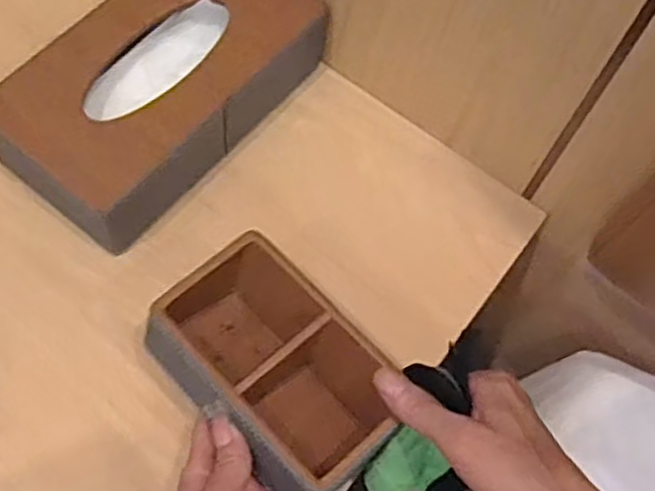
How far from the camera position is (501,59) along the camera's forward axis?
1.735 ft

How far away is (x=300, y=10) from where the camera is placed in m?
0.588

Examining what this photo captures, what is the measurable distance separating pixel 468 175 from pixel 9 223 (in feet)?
1.196

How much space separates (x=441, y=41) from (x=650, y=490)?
38.7 cm

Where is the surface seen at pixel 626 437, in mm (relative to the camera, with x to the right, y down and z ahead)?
(242, 156, 594)

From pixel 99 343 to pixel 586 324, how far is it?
0.434 m

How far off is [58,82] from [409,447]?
357 millimetres

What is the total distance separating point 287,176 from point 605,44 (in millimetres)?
250

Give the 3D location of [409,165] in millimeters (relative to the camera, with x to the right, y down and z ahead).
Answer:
(67, -65, 612)

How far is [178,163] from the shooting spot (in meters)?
0.528

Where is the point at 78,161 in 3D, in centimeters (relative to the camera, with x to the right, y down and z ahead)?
(-17.3, -5.8, 50.8)

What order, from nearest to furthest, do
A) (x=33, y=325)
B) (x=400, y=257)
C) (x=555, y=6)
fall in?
(x=555, y=6) < (x=33, y=325) < (x=400, y=257)

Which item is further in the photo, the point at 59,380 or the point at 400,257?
the point at 400,257

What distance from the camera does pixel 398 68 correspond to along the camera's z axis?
1.957 feet

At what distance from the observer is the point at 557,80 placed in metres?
0.510

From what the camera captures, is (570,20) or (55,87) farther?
(55,87)

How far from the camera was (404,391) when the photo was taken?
420mm

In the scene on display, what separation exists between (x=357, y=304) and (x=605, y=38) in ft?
0.795

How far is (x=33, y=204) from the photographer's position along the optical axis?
55.7 cm

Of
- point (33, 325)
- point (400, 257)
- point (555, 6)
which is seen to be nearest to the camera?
point (555, 6)

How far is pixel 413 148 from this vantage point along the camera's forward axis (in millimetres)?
619

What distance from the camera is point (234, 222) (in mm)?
569

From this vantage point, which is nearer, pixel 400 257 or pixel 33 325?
pixel 33 325
